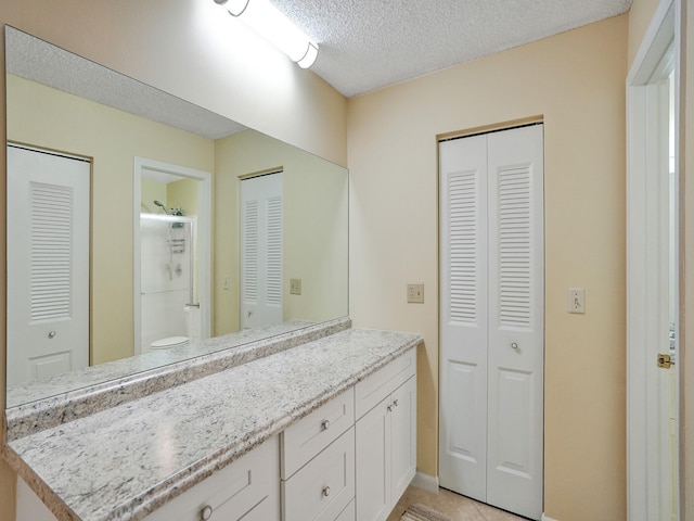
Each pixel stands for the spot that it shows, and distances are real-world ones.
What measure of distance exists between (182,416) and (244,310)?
64 centimetres

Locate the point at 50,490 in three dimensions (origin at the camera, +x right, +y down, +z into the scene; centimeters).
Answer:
(-60, 46, 67)

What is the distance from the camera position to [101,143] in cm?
108

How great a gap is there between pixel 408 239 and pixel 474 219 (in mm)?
392

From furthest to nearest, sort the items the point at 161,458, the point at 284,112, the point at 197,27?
the point at 284,112, the point at 197,27, the point at 161,458

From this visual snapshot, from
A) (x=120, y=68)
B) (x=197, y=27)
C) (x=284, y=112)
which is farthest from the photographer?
(x=284, y=112)

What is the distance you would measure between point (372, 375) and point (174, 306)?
2.91ft

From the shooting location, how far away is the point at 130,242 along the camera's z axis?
1151 millimetres

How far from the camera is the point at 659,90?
1377mm

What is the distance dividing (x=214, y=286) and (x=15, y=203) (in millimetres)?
699

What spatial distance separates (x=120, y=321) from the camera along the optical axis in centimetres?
115

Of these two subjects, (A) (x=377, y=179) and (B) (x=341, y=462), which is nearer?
(B) (x=341, y=462)

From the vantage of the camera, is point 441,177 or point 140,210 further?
point 441,177

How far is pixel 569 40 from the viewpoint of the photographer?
159cm

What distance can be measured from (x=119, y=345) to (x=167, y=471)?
60cm

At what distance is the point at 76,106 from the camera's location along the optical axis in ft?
3.33

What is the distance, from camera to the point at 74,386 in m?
0.98

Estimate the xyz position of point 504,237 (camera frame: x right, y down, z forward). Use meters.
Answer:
(0.84, -0.12, 1.79)

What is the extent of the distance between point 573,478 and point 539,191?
54.9 inches

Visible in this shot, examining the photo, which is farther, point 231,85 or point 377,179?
point 377,179

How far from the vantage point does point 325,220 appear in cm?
212

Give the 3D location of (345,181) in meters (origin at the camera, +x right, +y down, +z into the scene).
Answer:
(-0.01, -0.53, 2.26)

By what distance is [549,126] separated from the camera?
1642 mm
